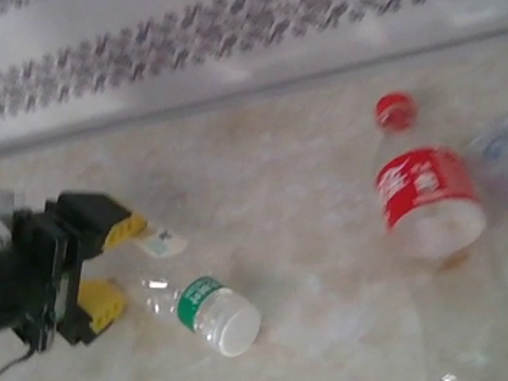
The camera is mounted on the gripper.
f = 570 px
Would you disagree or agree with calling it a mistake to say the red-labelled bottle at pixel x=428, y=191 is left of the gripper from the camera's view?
Agree

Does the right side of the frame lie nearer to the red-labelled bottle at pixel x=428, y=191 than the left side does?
Yes

